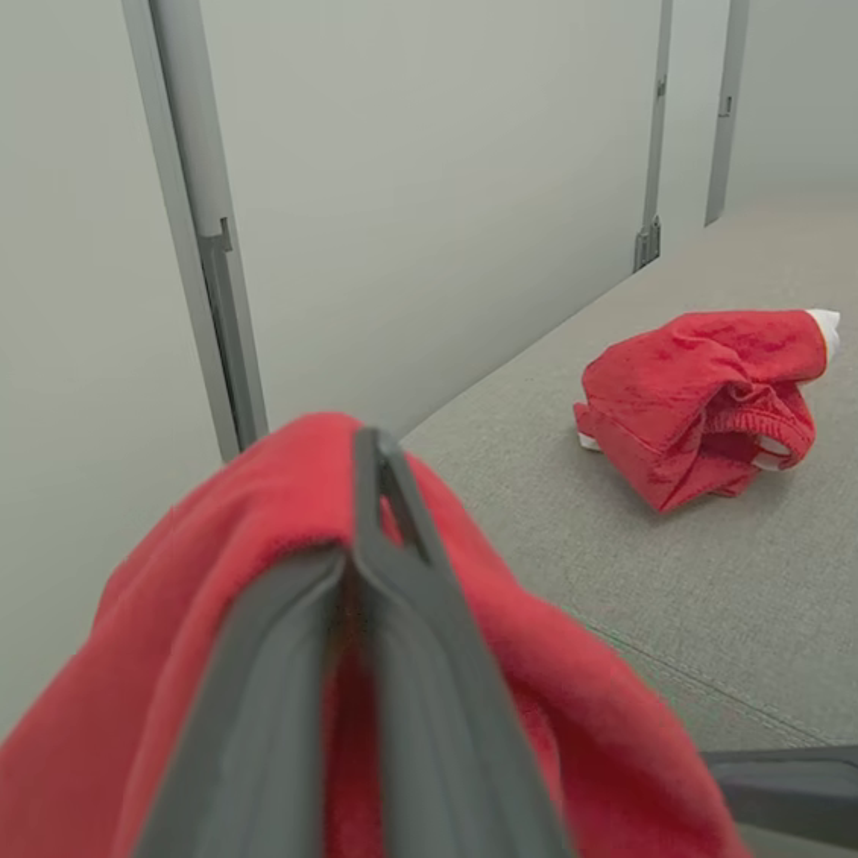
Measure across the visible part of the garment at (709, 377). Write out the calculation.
Physical span ≈ 12.1 cm
Opposite edges: (695, 314), (736, 494)
Span in pixels = √((736 - 695)² + (494 - 314)²) = 185 px
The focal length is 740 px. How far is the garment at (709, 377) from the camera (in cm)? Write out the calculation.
Distance from the camera = focal length · physical span / span in pixels = 740 · 12.1 / 185 = 48.4 cm
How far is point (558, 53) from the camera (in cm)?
112.4
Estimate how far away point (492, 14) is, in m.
0.975
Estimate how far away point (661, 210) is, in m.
1.598
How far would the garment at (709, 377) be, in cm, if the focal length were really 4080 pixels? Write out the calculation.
Distance from the camera = focal length · physical span / span in pixels = 4080 · 12.1 / 185 = 266.9 cm
